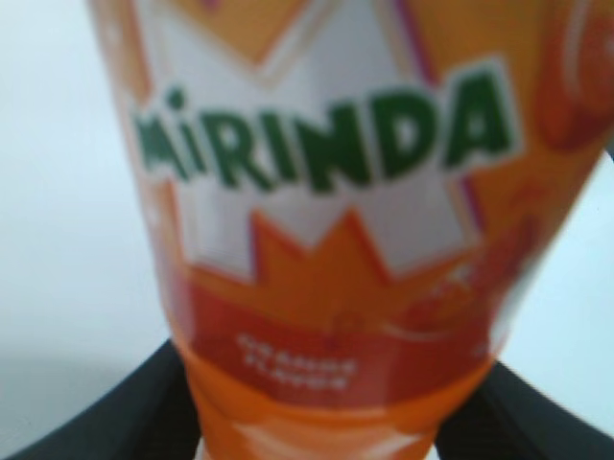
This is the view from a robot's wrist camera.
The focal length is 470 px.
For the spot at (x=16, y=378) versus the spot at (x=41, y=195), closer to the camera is the spot at (x=16, y=378).
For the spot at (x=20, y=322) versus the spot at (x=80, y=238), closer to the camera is the spot at (x=20, y=322).
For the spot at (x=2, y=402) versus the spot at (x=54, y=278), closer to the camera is the spot at (x=2, y=402).
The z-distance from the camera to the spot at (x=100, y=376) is sixteen centimetres.
